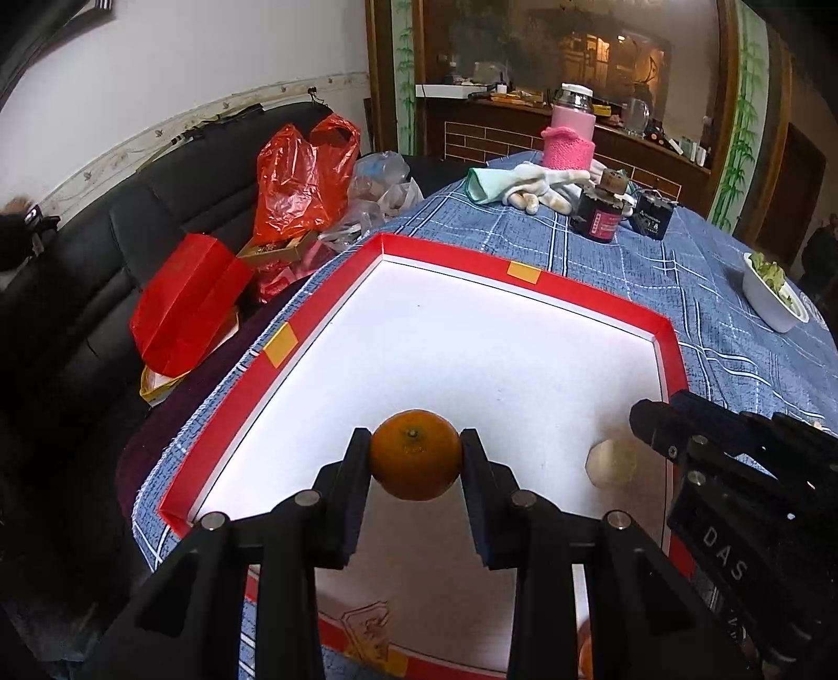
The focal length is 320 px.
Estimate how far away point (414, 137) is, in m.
1.34
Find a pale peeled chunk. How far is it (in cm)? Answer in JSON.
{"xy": [612, 461], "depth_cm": 14.1}
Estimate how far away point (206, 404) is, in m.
0.18
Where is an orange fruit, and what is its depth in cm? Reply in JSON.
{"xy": [414, 449], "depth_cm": 9.9}
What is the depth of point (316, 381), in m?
0.19
